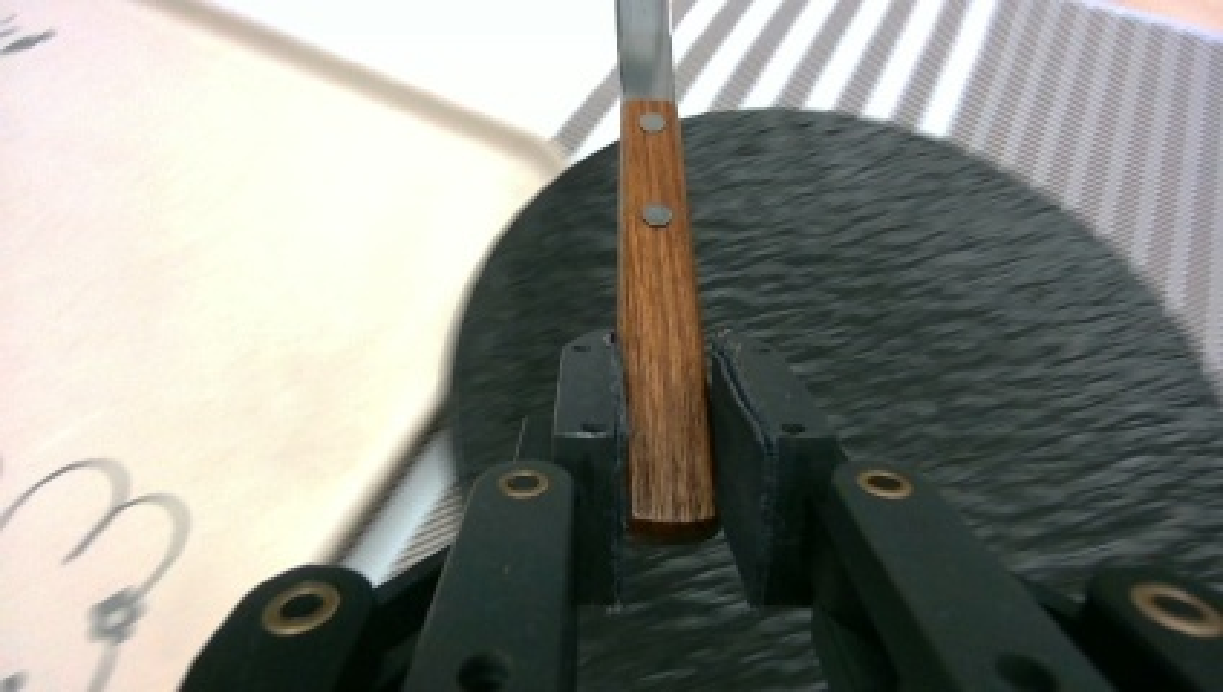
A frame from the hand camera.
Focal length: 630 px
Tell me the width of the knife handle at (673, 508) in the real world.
1.3 cm
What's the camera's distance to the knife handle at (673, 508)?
8.6 cm
